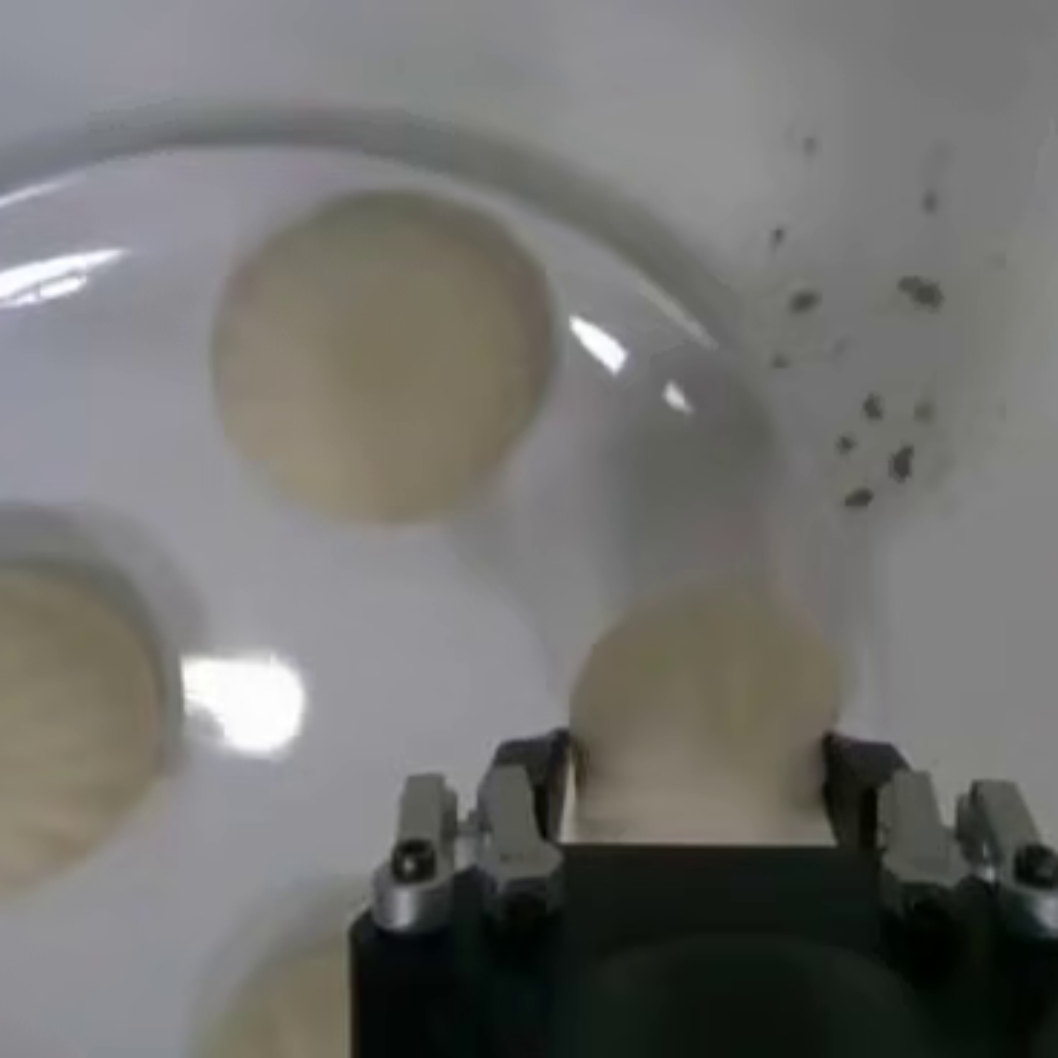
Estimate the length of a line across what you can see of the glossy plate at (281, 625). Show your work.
Actual size ≈ 21.3 cm
Edges: (281, 145), (281, 941)
Apparent size = 941 - 145 = 796 px
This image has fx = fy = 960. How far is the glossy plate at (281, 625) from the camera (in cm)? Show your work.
Depth = focal length · actual size / apparent size = 960 · 21.3 / 796 = 25.7 cm
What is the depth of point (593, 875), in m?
0.158
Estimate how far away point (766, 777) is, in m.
0.222
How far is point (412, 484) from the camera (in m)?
0.257
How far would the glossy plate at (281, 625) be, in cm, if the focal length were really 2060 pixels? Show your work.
Depth = focal length · actual size / apparent size = 2060 · 21.3 / 796 = 55.1 cm
